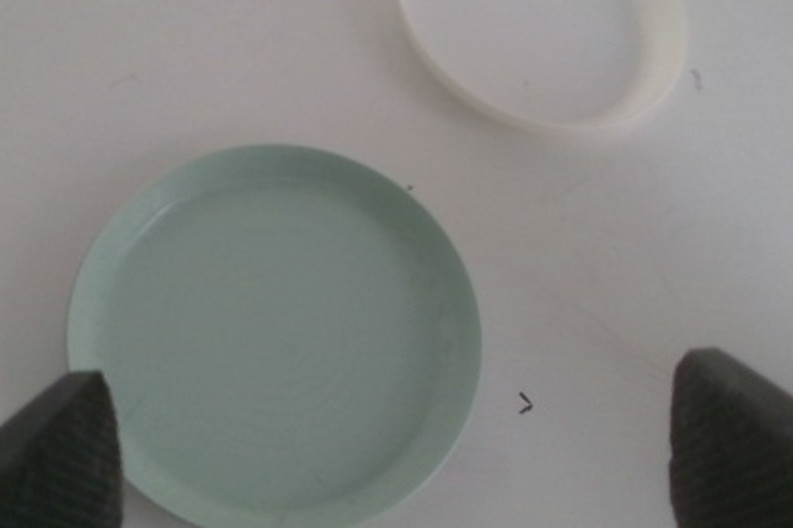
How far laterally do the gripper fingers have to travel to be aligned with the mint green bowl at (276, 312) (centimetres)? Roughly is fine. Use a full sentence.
The left-right offset of the mint green bowl at (276, 312) with respect to the end effector is 5 cm to the left.
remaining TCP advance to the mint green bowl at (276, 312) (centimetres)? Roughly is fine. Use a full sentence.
The approach depth from the fingertips to the mint green bowl at (276, 312) is about 30 cm.
